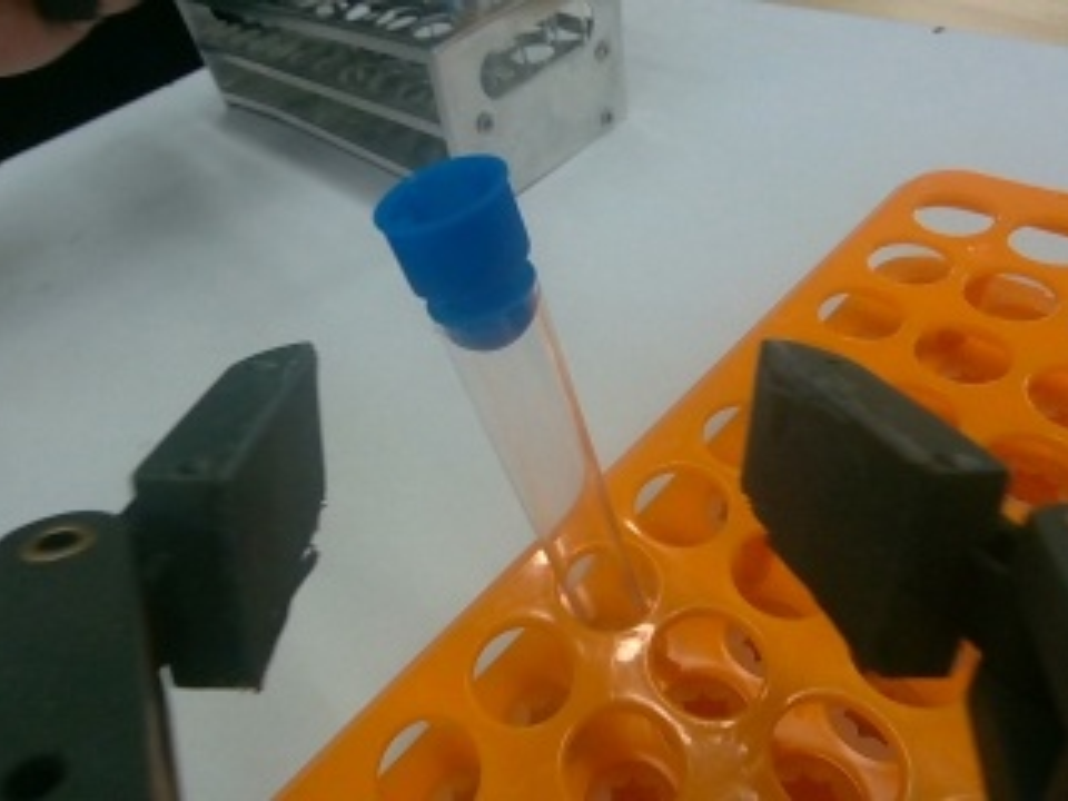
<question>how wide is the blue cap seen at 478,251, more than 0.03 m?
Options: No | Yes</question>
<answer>No</answer>
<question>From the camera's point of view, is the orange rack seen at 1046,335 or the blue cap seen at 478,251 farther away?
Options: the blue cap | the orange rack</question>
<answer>the orange rack</answer>
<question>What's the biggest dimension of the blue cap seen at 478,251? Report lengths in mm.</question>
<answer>23 mm.</answer>
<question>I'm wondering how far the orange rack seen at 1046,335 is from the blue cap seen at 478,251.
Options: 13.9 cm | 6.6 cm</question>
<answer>13.9 cm</answer>
